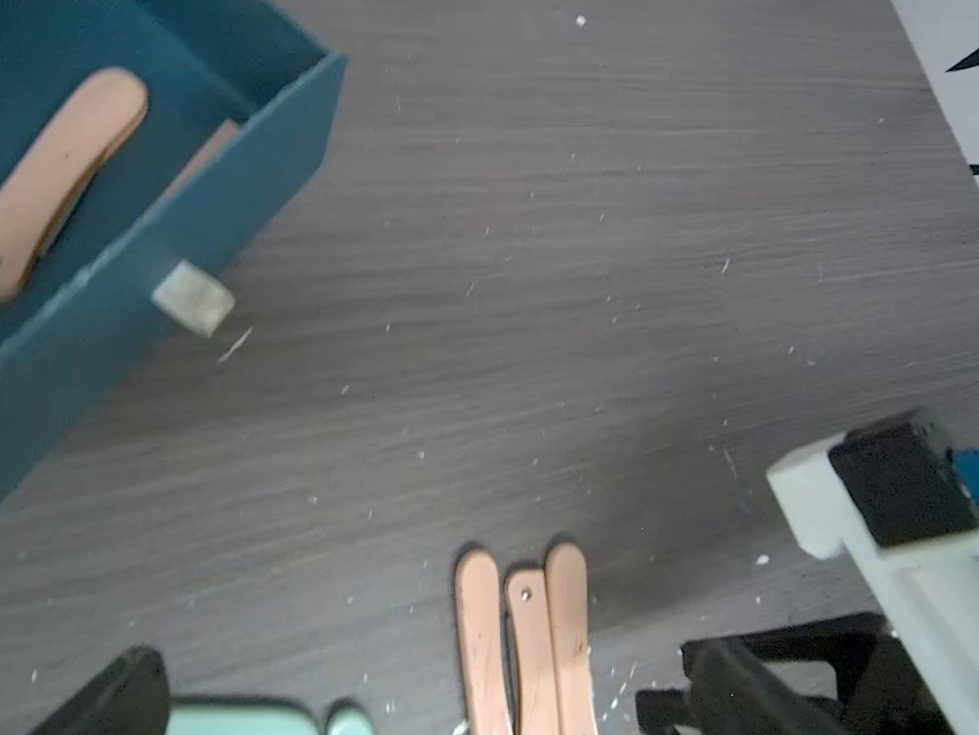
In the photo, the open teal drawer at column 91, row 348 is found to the left of the gripper.
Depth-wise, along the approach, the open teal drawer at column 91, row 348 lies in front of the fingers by 10cm.
